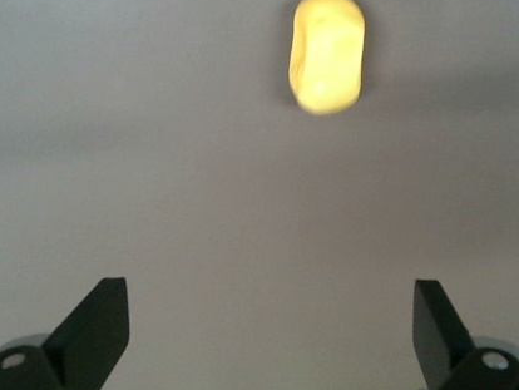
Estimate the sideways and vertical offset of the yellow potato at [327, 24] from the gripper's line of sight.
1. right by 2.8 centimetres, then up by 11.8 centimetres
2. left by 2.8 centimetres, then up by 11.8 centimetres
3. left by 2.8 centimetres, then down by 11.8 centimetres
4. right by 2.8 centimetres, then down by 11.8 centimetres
1
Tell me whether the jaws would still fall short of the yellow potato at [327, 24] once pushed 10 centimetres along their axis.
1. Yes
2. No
1
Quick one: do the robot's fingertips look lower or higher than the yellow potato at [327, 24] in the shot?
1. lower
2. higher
1
